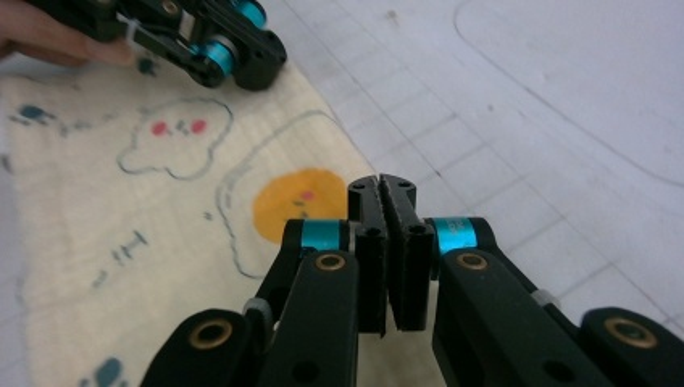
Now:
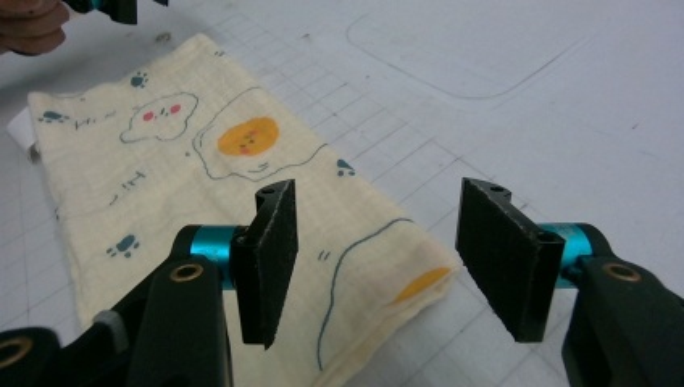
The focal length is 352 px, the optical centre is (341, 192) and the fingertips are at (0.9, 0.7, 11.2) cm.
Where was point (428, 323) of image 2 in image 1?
out of view
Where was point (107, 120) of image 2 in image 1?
[105, 125]
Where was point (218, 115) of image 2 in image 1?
[259, 151]
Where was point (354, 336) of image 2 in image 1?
out of view
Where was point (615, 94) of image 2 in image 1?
out of view
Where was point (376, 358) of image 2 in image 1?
out of view
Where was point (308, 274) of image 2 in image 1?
out of view
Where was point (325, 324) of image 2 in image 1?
out of view
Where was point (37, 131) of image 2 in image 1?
[11, 136]
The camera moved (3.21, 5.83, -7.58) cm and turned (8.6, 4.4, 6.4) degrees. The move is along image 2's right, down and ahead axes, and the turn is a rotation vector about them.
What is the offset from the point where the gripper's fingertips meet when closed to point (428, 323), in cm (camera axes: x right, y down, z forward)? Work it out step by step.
In image 1: out of view, so can't triangulate
Depth by eye ~ 13.2 cm
Right of the camera = (x - centre x) * depth / focal length = (428 - 341) * 13.2 / 352 = 3.3 cm
Down from the camera = (y - centre y) * depth / focal length = (323 - 192) * 13.2 / 352 = 4.9 cm
Offset = (right, down, depth) - fingertips = (3.3, 4.9, 13.2) - (0.9, 0.7, 11.2) = (2.4, 4.2, 2.0) cm
Between the fingers? no
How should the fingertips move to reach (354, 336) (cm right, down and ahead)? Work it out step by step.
In image 1: out of view, so can't triangulate
Depth by eye ~ 13.4 cm
Right of the camera = (x - centre x) * depth / focal length = (354 - 341) * 13.4 / 352 = 0.5 cm
Down from the camera = (y - centre y) * depth / focal length = (336 - 192) * 13.4 / 352 = 5.5 cm
Offset = (right, down, depth) - fingertips = (0.5, 5.5, 13.4) - (0.9, 0.7, 11.2) = (-0.4, 4.8, 2.2) cm
Between the fingers? no
